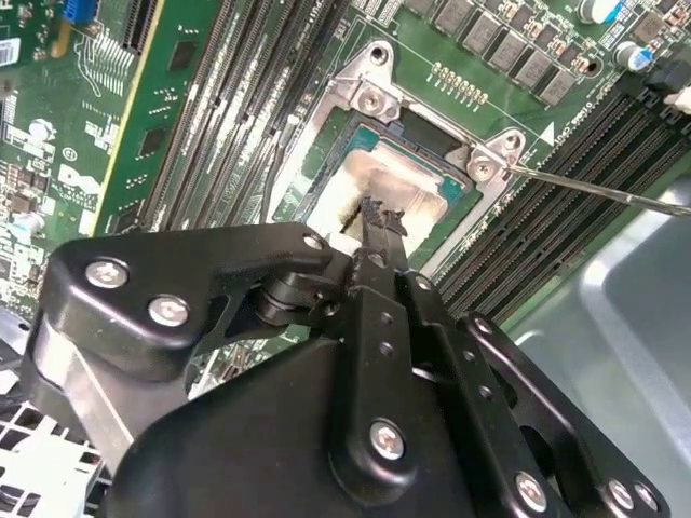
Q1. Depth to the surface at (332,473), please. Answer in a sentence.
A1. In camera coordinates, the surface at (332,473) has a depth of 0.060 metres.

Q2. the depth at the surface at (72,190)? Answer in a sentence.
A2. The camera is separated from the surface at (72,190) by 0.169 metres.

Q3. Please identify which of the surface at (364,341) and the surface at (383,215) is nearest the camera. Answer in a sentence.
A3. Measured from the camera, the closer of the surface at (364,341) and the surface at (383,215) is the surface at (364,341).

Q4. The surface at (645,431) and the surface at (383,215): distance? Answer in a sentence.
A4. Going straight from the surface at (645,431) to the surface at (383,215) covers 0.109 metres.

